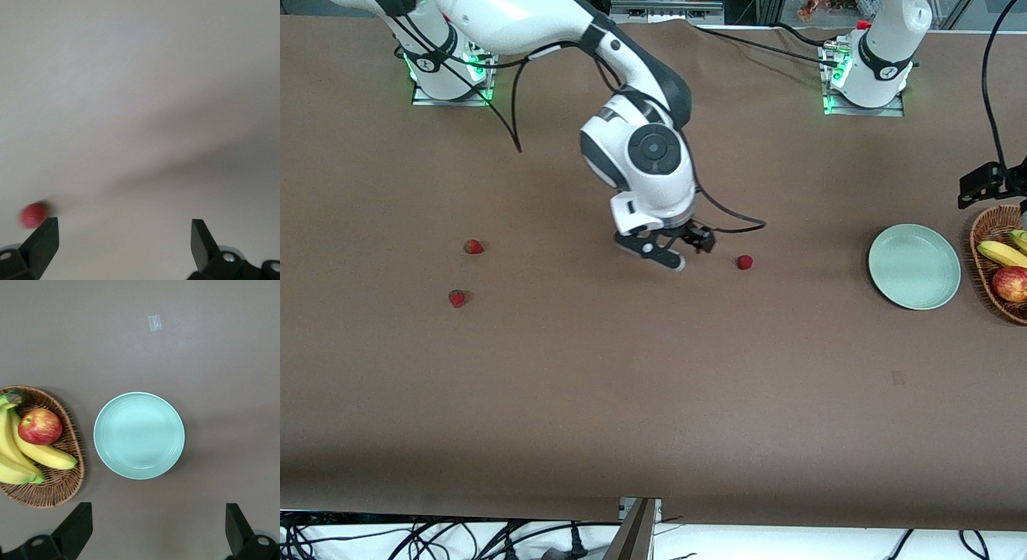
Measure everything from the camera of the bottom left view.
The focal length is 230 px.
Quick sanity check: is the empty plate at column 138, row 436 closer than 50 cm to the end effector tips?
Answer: yep
